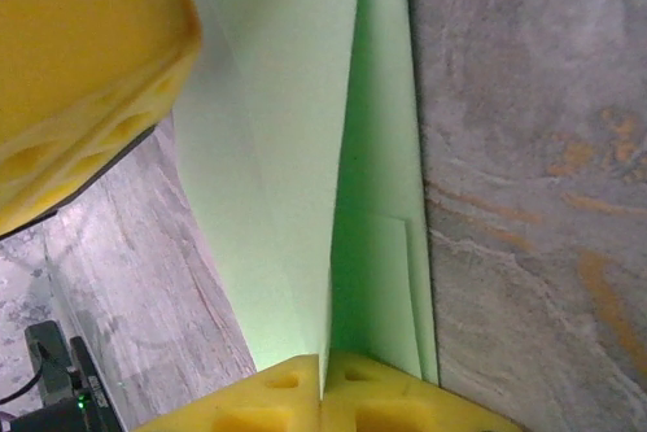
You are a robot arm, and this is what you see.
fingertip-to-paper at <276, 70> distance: 0.057 m
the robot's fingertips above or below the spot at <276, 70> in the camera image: below
